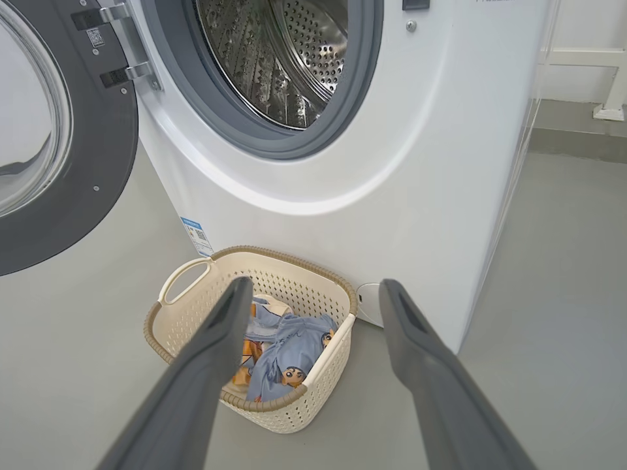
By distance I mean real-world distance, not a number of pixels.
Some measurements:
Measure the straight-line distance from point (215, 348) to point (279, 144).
37.1 cm
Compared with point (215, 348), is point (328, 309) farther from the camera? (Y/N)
Y
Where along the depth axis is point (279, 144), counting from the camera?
41.3 cm
